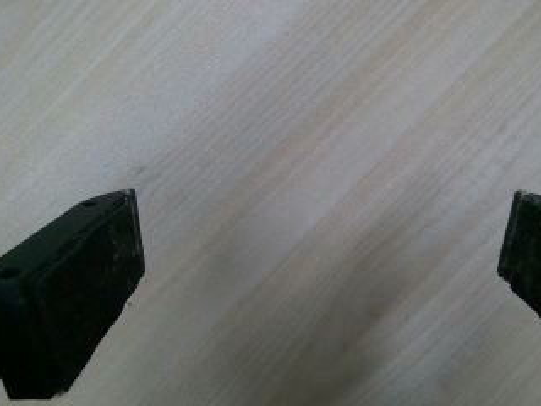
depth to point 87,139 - 13.3 cm.
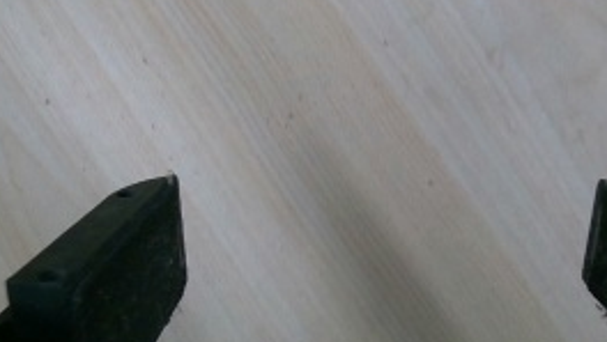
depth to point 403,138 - 17.7 cm.
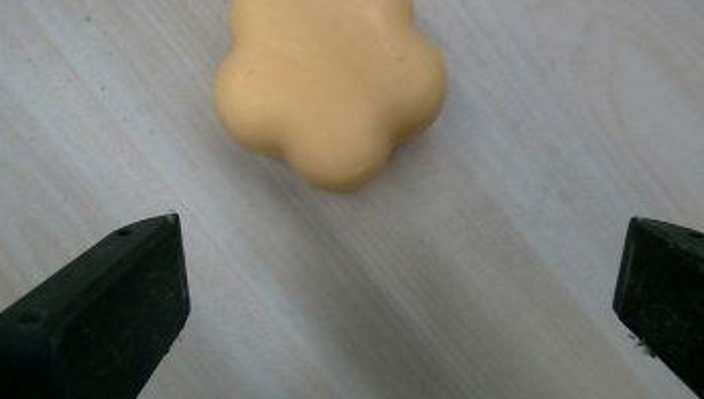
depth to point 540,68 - 15.1 cm.
